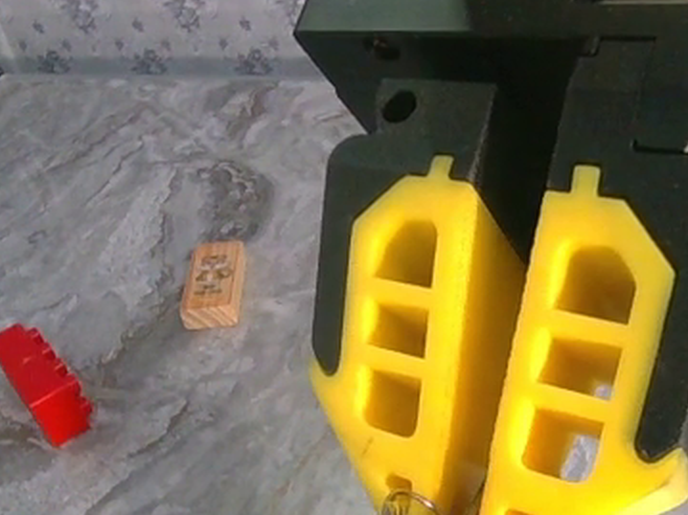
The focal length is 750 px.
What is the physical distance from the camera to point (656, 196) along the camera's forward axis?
96mm

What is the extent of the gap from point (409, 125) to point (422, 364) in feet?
0.123

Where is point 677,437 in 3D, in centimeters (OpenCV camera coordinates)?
(4.2, 2.3, 9.1)

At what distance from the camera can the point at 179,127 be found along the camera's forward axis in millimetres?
614

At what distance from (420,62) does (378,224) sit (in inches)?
1.09

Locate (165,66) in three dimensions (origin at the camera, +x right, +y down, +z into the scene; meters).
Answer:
(-0.179, -0.192, 0.789)

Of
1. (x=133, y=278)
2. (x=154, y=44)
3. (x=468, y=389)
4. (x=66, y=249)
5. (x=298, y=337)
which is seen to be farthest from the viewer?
(x=154, y=44)

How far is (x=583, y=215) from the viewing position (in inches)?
3.95

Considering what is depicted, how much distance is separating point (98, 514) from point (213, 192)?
25.6 cm

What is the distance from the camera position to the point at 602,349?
9.9 centimetres

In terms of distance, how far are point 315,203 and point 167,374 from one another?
0.534ft

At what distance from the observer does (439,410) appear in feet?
0.365

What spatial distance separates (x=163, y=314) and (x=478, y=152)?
1.137 ft

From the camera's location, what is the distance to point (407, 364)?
0.375ft

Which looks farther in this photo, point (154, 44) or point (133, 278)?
point (154, 44)

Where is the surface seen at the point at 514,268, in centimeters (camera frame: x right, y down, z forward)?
(3.0, 0.2, 12.9)

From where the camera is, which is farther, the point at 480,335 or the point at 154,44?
the point at 154,44

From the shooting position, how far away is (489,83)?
0.121 m

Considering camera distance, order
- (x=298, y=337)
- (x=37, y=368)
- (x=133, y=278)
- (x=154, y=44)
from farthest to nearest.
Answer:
1. (x=154, y=44)
2. (x=133, y=278)
3. (x=298, y=337)
4. (x=37, y=368)

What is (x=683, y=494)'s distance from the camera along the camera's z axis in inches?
3.79

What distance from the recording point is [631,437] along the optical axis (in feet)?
0.310

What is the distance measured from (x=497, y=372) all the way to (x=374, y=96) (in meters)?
0.053
